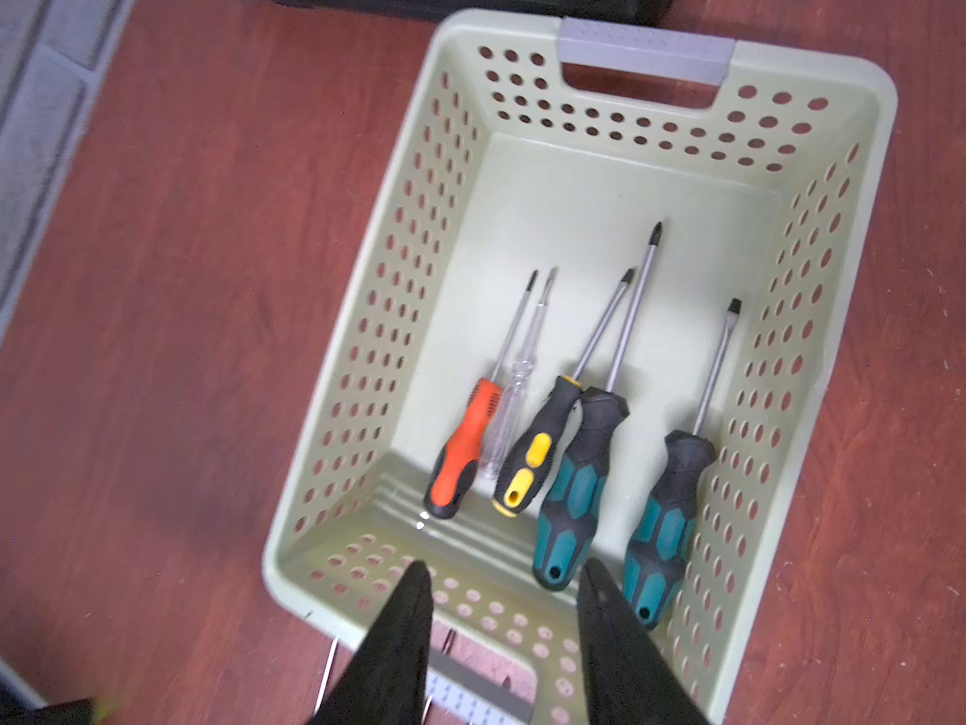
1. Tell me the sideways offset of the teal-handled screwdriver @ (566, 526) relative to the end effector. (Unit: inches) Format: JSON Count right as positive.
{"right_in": 1.1}
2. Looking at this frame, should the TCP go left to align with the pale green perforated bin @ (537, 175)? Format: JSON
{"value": false}
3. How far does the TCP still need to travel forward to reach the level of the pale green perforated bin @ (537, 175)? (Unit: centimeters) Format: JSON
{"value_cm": 23.8}
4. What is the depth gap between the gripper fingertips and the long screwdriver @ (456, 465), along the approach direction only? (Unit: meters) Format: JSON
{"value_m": 0.131}
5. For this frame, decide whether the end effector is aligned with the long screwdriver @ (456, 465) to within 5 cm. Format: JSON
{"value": false}
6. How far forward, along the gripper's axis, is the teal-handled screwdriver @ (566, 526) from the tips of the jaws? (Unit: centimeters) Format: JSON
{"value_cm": 9.9}
